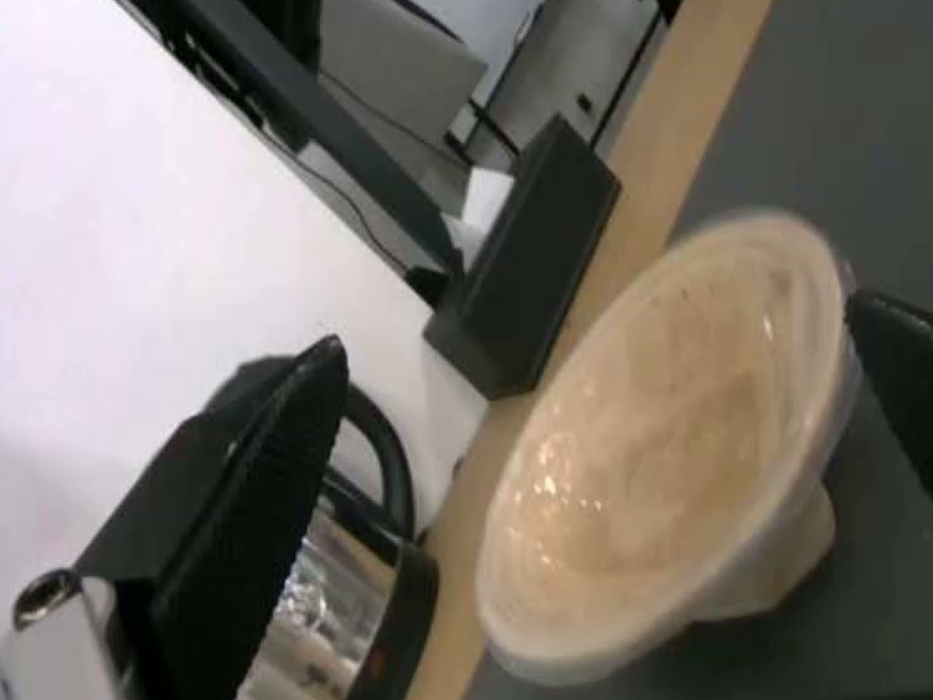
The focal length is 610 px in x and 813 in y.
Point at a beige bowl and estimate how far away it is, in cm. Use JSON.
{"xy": [661, 503], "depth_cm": 28.3}
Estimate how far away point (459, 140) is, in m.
2.777
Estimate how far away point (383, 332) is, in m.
0.628
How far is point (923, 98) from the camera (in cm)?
30.5
